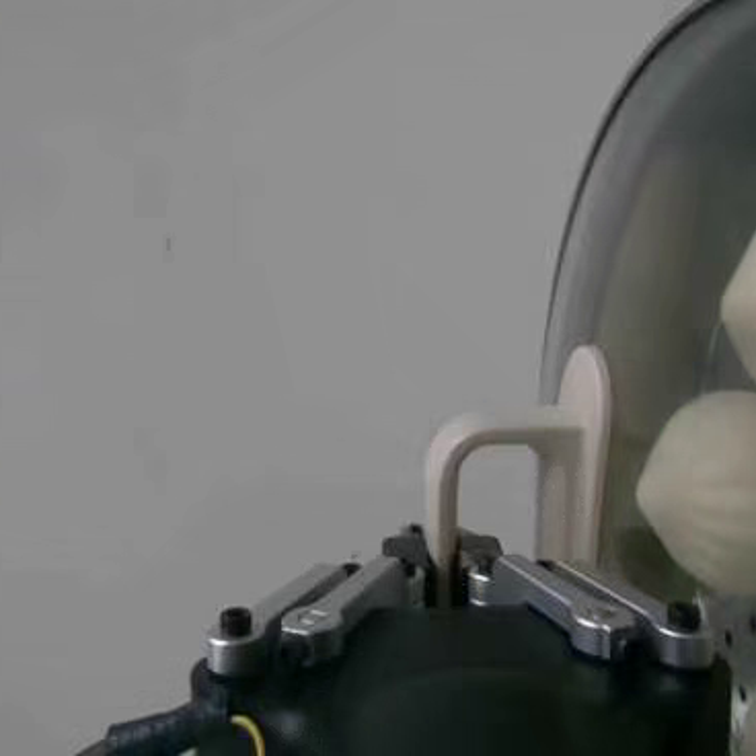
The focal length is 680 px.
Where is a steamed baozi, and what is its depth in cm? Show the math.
Pixel: (728, 494)
Endpoints: (730, 393), (730, 592)
Span in pixels = 592 - 393 = 199 px
Real span ~ 7.4 cm
Distance = focal length * real span / span in pixels = 680 * 7.4 / 199 = 25.3 cm
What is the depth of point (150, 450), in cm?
51.2
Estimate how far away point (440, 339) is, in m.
0.51
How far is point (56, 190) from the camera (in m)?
0.48
